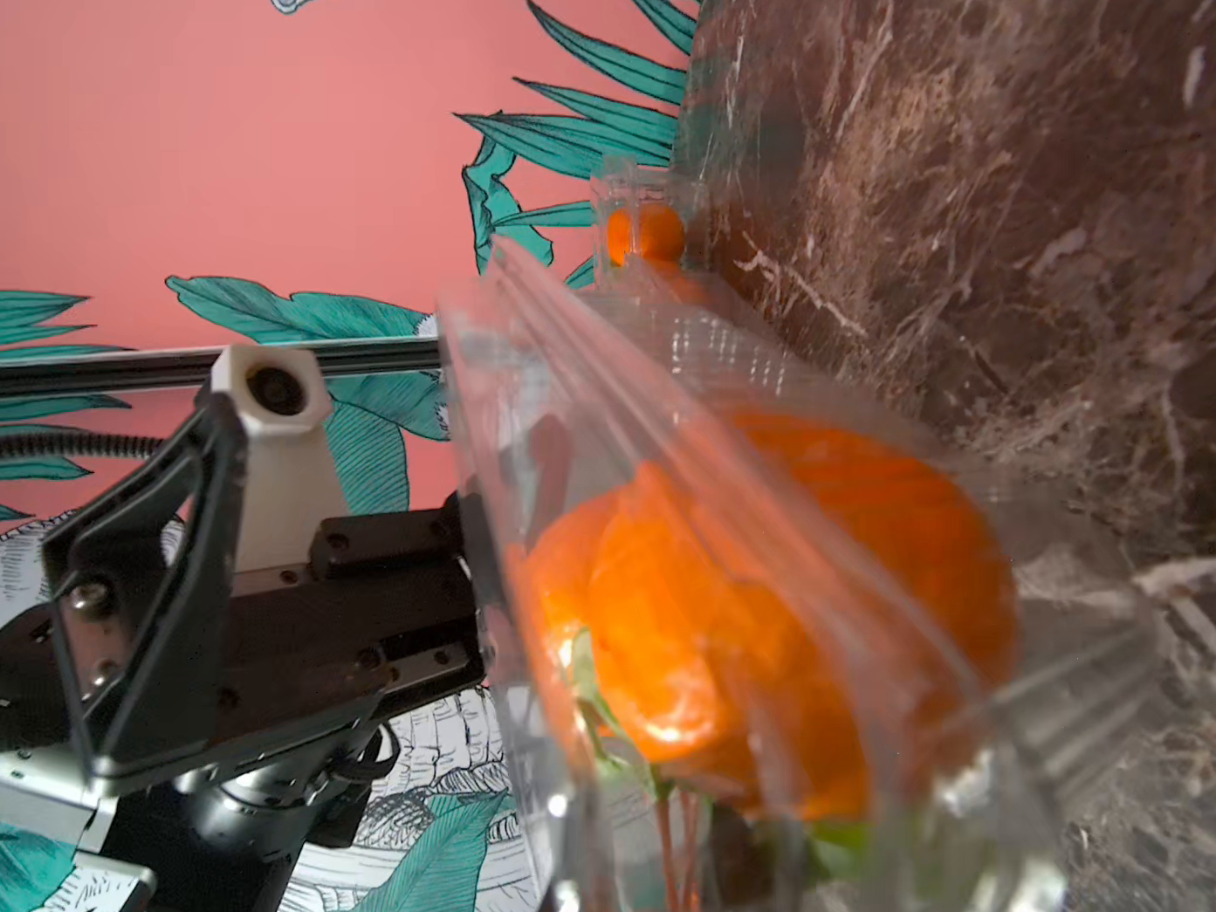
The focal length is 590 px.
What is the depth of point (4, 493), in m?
0.755
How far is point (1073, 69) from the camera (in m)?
0.128
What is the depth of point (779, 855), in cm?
7.4
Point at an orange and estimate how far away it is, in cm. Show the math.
Pixel: (659, 243)
Opposite edges: (607, 235), (684, 231)
Size in pixels = sqrt((684 - 607)**2 + (235 - 231)**2) = 77 px
Real size ~ 5.9 cm
Distance from the camera = focal length * real size / size in pixels = 590 * 5.9 / 77 = 45.2 cm
